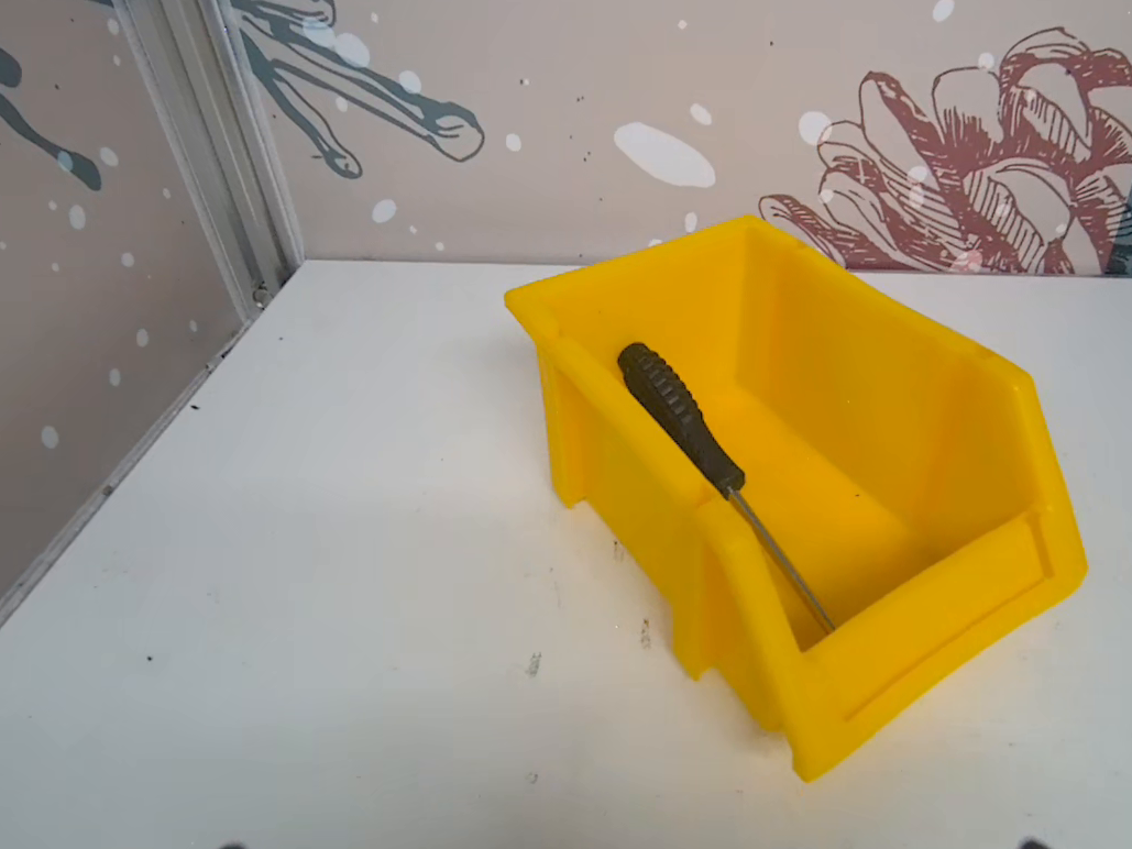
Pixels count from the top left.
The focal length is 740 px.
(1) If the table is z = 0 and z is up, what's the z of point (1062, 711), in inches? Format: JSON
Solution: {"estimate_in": 0.0}
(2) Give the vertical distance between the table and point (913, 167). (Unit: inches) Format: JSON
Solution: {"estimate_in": 1.6}
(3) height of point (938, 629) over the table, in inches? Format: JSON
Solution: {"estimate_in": 1.4}
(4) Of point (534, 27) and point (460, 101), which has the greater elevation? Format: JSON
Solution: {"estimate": "point (534, 27)"}
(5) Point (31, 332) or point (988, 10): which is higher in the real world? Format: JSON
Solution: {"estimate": "point (988, 10)"}
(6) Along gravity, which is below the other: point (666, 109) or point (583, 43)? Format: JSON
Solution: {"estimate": "point (666, 109)"}
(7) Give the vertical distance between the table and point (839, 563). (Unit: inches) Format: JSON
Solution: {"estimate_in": 0.0}
